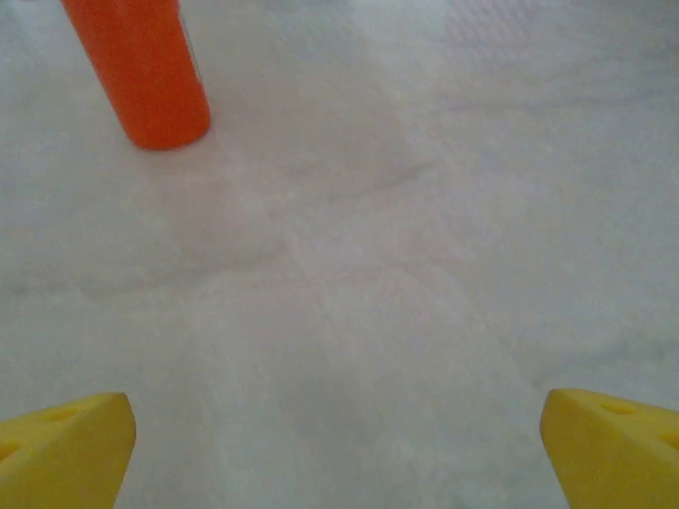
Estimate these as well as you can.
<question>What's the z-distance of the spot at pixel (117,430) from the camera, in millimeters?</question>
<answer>86 millimeters from the camera.</answer>
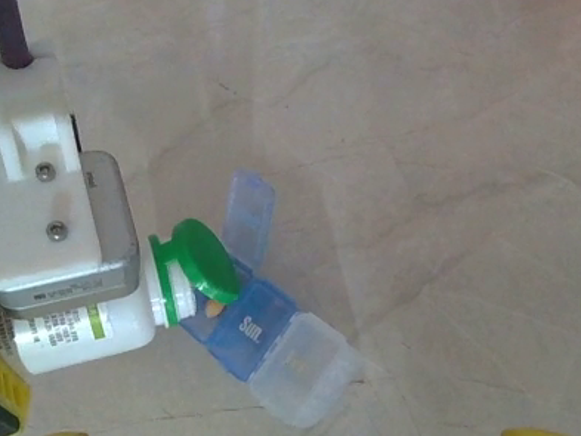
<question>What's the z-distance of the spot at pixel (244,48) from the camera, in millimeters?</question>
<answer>361 millimeters from the camera.</answer>
